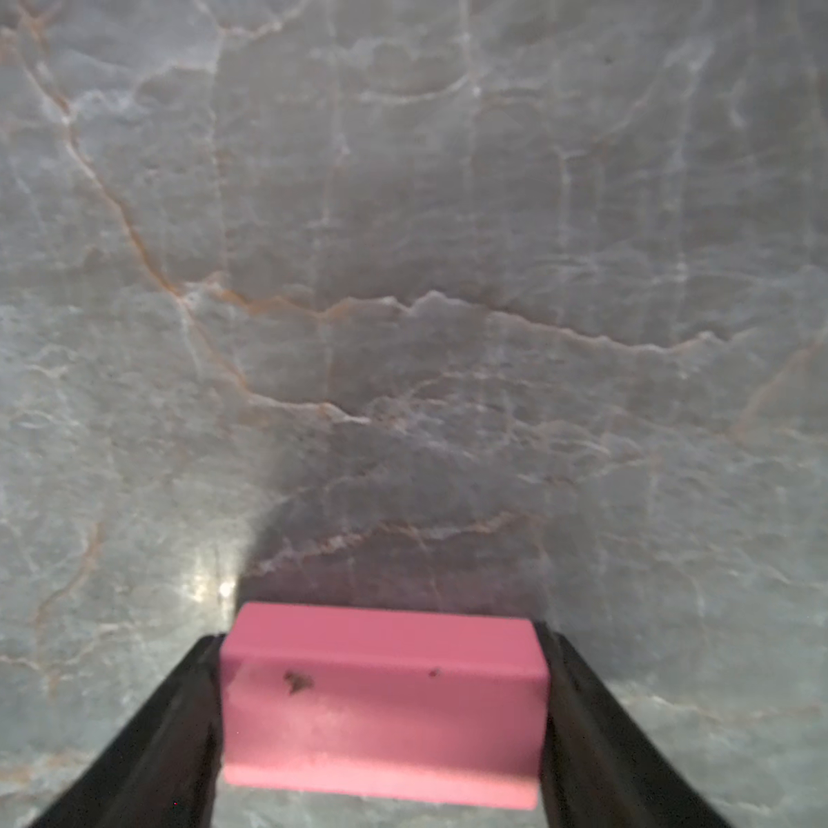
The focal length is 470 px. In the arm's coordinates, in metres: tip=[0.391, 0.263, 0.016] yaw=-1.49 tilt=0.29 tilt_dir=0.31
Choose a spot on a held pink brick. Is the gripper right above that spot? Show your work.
Held pink brick: pixel (382, 717)
Going straight down, the gripper lands at: (374, 670)
Gap right in the picture ≈ 0.002 m
Gap up in the picture ≈ 0.000 m
Picture right, in the arm's axes = (cos(yaw), sin(yaw)) = (cos(-1.49), sin(-1.49)) = (0.081, -0.997)
Picture up, in the arm's axes = (-sin(yaw), cos(yaw)) = (0.997, 0.081)
Move = gap right · picture right + gap up · picture up = 0.002 · (0.081, -0.997) + 0.000 · (0.997, 0.081) = (0.000, -0.002) m
Goal = tip + move = (0.391, 0.263) + (0.000, -0.002) = (0.391, 0.261) m
Distance to move = √(0.000² + (-0.002)²) = 0.002 m
Lined up (within 0.02 m)? 0.002 < 0.02, so yes
